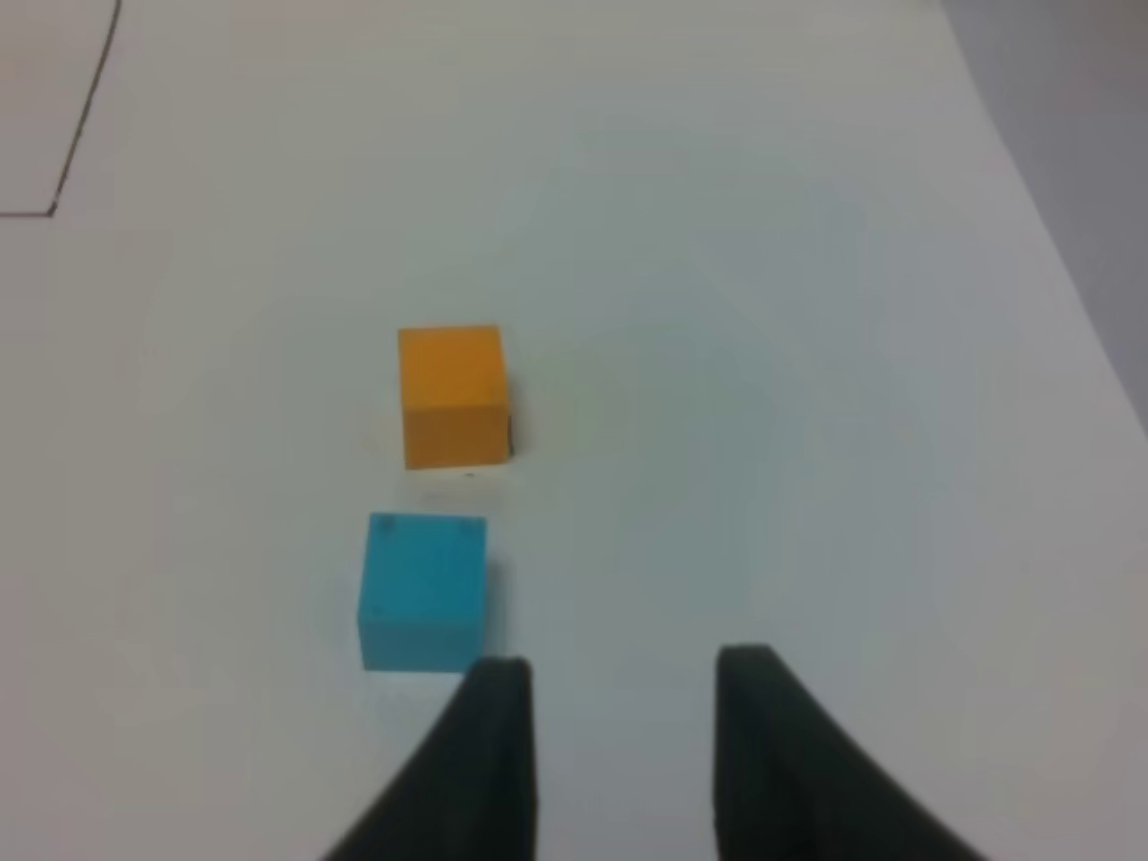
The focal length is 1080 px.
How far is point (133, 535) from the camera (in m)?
0.40
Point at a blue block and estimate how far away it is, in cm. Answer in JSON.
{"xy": [424, 565], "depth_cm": 36.3}
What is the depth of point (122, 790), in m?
0.34
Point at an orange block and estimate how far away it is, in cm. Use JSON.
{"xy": [456, 393], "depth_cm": 40.5}
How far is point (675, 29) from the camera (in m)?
0.64
